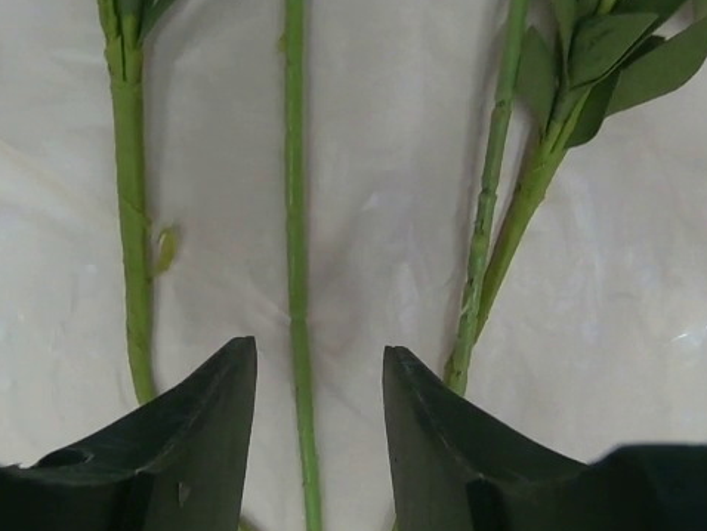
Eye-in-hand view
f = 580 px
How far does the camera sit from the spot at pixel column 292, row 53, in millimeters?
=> 149 millimeters.
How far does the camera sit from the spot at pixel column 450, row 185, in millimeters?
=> 165 millimeters.
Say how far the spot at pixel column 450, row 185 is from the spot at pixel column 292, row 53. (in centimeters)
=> 6 centimeters.
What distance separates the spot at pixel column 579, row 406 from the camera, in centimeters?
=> 19 centimeters.
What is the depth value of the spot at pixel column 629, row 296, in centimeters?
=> 18 centimeters.
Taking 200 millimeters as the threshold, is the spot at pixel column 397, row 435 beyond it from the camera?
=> No.
